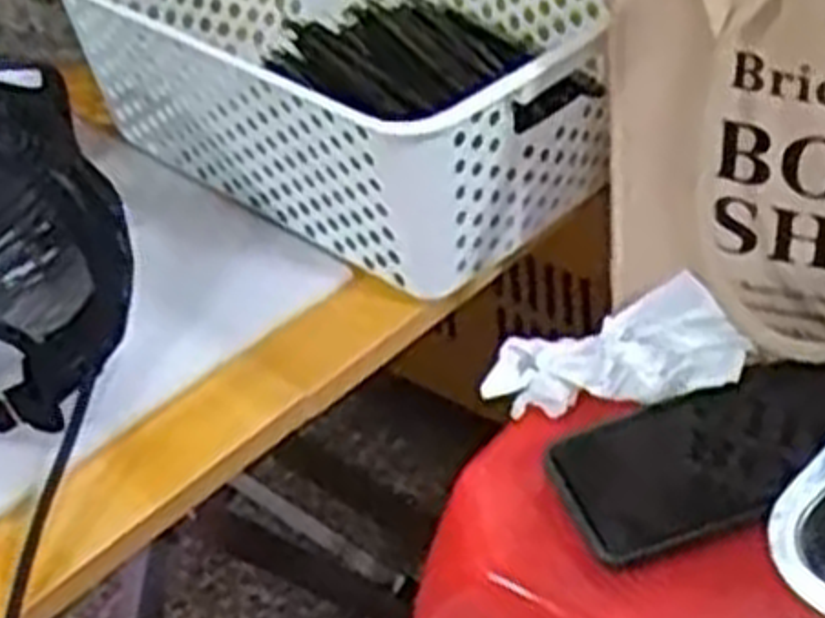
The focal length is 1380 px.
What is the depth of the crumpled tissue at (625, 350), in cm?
67.9
